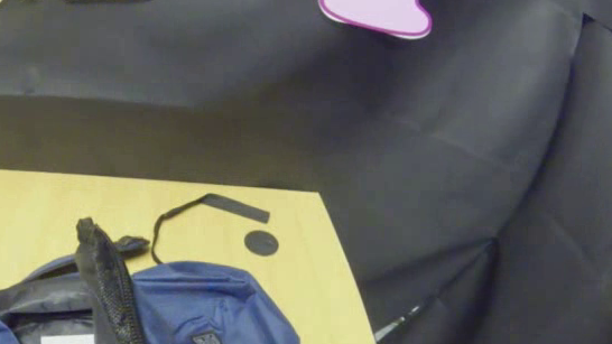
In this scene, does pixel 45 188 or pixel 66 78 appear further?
pixel 45 188

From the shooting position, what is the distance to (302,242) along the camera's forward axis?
592 mm

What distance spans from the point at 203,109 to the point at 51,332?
0.405m

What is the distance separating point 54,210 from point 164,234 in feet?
0.631

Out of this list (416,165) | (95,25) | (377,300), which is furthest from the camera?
(377,300)

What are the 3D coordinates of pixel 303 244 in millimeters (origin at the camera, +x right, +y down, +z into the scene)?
(-2, 129, 587)

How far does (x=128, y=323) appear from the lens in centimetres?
11.8

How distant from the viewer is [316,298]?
1.635 feet

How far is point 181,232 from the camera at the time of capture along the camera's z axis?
0.528 metres

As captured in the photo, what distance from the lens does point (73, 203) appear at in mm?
512

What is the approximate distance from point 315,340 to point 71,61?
1.823ft

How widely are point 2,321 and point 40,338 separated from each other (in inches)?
1.96

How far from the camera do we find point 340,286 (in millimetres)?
533

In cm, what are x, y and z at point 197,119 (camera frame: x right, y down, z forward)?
(-15.8, -9.3, 54.1)

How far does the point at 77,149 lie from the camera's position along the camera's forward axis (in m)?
0.531

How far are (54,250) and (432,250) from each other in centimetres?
72.9

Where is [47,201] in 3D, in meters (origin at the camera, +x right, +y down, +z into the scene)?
(-0.418, 0.042, 0.497)

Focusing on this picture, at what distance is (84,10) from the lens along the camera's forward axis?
408mm

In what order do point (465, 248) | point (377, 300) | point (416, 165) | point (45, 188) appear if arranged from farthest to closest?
point (377, 300)
point (465, 248)
point (416, 165)
point (45, 188)

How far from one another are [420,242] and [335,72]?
434 millimetres

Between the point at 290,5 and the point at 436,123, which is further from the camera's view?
the point at 436,123

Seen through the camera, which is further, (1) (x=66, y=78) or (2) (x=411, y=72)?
(2) (x=411, y=72)

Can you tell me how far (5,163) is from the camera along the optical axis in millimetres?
512
